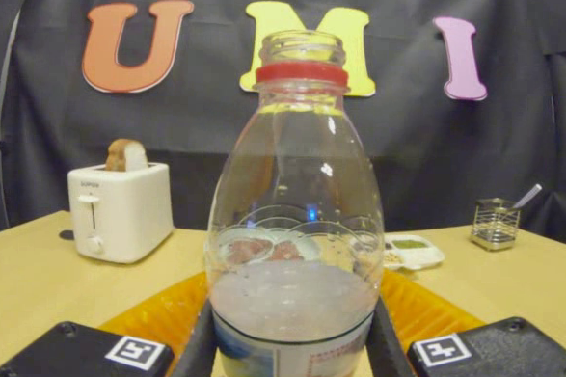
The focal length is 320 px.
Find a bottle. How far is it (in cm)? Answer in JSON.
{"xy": [295, 223], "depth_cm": 8.5}
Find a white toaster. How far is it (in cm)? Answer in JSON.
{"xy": [120, 199], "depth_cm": 40.1}
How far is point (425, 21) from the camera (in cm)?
81.8
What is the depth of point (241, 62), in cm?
74.4
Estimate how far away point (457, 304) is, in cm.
32.6
